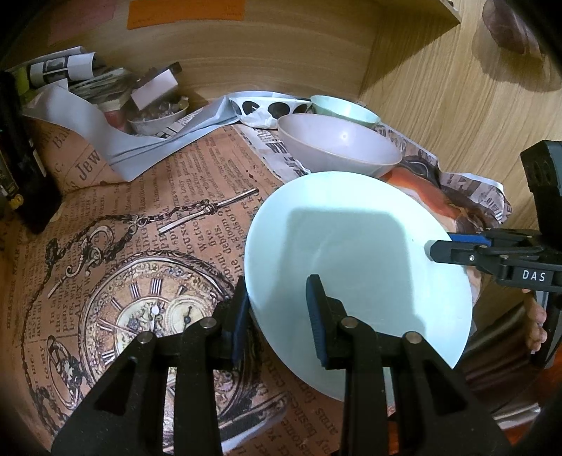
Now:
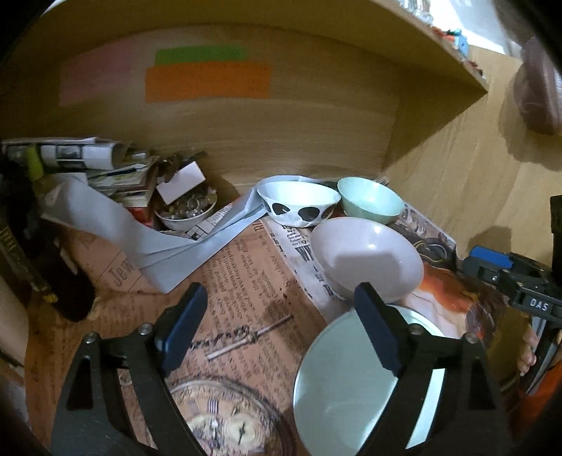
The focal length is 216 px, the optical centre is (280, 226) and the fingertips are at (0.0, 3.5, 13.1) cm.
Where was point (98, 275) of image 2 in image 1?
[65, 173]
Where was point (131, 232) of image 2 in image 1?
[103, 133]
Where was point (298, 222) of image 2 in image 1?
[268, 120]
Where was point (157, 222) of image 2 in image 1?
[129, 128]
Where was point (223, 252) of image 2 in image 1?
[190, 146]
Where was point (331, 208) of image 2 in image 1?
[302, 108]
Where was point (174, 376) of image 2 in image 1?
[120, 256]
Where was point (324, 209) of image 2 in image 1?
[294, 107]
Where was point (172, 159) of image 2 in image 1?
[147, 73]
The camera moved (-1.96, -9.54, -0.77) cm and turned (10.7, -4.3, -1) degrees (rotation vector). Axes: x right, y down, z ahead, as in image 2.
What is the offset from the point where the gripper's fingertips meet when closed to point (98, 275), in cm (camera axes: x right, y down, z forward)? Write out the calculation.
In image 1: (65, 173)
Lens distortion: too large to triangulate
Depth ≈ 18.9 cm
Right of the camera ≈ -22.3 cm
Down from the camera ≈ 6.0 cm
Offset = (right, down, depth) - fingertips = (-22.3, 6.0, 18.9) - (0.0, 3.5, 13.1) = (-22.3, 2.5, 5.8) cm
Would the fingertips close on that exact spot? no
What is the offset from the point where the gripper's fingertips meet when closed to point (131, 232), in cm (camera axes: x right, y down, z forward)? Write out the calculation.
In image 1: (103, 133)
Lens distortion: too large to triangulate
Depth ≈ 23.2 cm
Right of the camera ≈ -19.4 cm
Down from the camera ≈ 0.8 cm
Offset = (right, down, depth) - fingertips = (-19.4, 0.8, 23.2) - (0.0, 3.5, 13.1) = (-19.4, -2.7, 10.1) cm
Would the fingertips close on that exact spot? no
